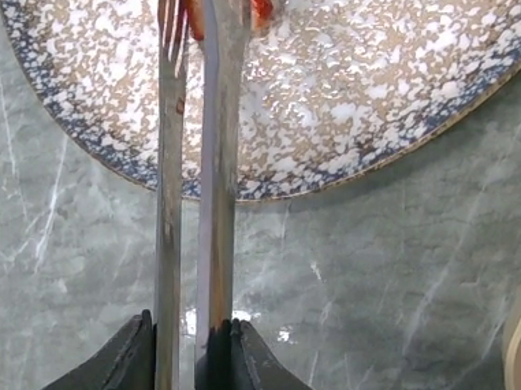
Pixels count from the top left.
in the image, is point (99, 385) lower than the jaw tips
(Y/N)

Y.

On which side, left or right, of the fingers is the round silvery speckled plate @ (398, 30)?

Should be right.

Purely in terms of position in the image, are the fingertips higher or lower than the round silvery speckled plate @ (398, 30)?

The fingertips are lower in the image.

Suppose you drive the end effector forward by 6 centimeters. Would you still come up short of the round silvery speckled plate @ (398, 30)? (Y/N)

Y

